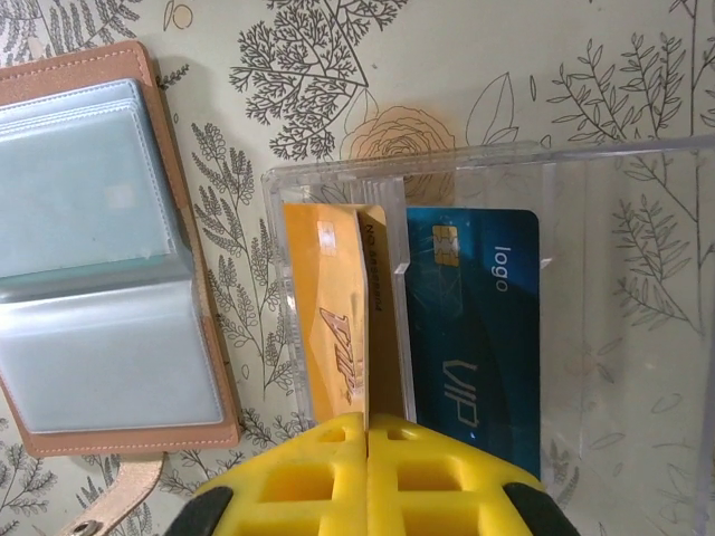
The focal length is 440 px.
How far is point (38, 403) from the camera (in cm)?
18.6
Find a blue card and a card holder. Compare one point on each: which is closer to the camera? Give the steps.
Blue card: at (473, 274), depth: about 11.3 cm
Card holder: at (113, 362), depth: about 17.6 cm
Compare the depths: 11.3 < 17.6
Answer: blue card
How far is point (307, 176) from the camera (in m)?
0.156
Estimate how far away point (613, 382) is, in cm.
16.2
